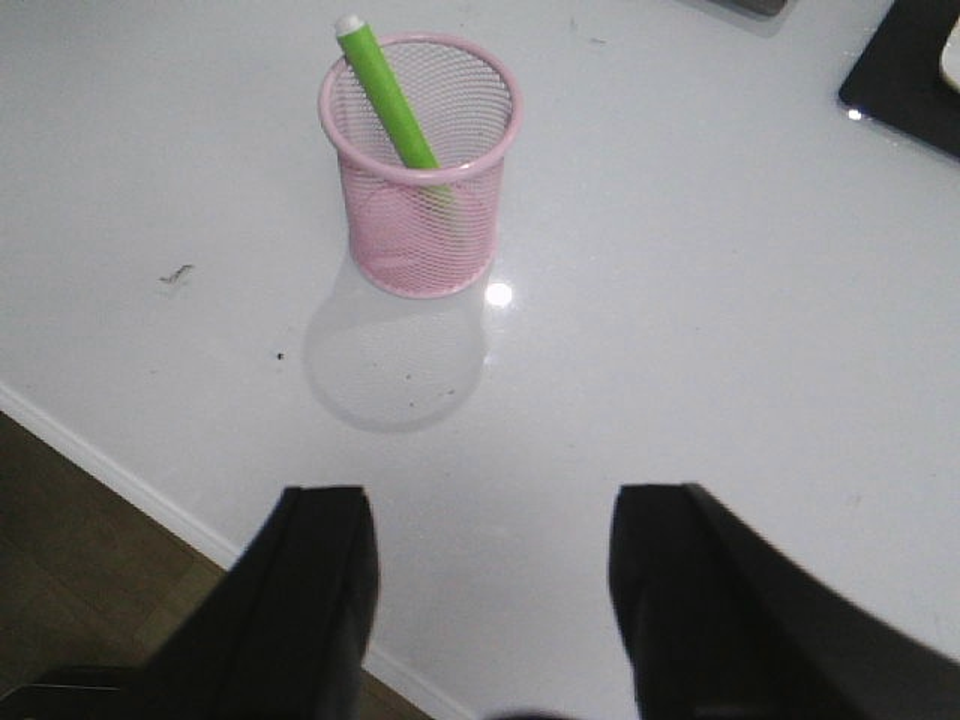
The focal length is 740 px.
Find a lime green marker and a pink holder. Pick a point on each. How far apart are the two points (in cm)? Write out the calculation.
Lime green marker: pixel (354, 36), depth ≈ 31.5 cm
Pink holder: pixel (422, 224), depth ≈ 33.7 cm
Difference in the image plane ≈ 8.0 cm
Depth difference = 33.7 − 31.5 = 2.2 cm
Straight-line distance = √(difference in the image plane² + depth difference²) = √(8.0² + 2.2²) = 8.3 cm
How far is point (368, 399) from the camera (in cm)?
36.2
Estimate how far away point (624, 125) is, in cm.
46.1
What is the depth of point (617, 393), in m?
0.372
